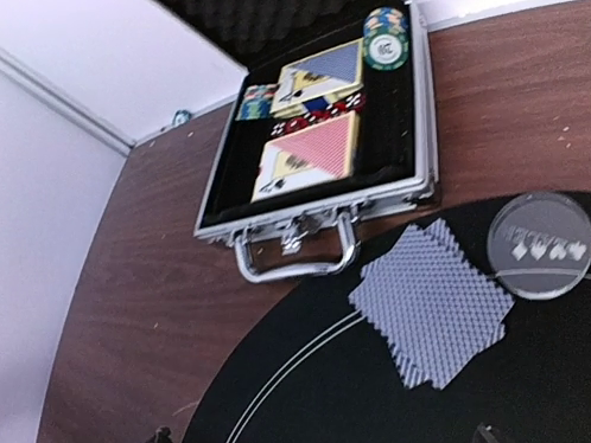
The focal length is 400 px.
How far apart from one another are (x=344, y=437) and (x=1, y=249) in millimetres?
585

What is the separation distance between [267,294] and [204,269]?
0.090 m

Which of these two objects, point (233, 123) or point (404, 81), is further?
point (233, 123)

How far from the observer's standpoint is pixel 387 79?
31.8cm

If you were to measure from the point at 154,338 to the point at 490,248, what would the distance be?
0.315m

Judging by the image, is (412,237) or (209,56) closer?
(412,237)

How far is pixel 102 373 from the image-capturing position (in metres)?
0.407

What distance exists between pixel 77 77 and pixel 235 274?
1.535 feet

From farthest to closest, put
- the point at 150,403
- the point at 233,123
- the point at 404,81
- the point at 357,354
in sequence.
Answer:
the point at 233,123, the point at 150,403, the point at 404,81, the point at 357,354

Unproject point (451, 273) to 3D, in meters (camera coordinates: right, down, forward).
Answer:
(0.088, 0.029, 0.215)

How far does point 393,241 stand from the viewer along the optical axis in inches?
9.96

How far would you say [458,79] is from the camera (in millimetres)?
285

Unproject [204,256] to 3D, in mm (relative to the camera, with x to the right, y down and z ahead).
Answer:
(-87, 33, 378)

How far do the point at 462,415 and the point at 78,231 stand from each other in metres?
0.646

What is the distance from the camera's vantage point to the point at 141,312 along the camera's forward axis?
40.5 cm

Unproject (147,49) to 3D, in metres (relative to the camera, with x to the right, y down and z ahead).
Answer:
(-0.198, -0.231, 0.482)

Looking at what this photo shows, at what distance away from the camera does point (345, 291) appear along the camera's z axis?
0.258 meters

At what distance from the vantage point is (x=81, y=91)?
594mm

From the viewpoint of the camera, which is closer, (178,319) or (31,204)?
(178,319)

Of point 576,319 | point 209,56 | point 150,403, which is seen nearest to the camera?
point 576,319

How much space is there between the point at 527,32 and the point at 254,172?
10.38 inches

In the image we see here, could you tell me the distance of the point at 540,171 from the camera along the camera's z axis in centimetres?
21.2

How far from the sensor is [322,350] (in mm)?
248
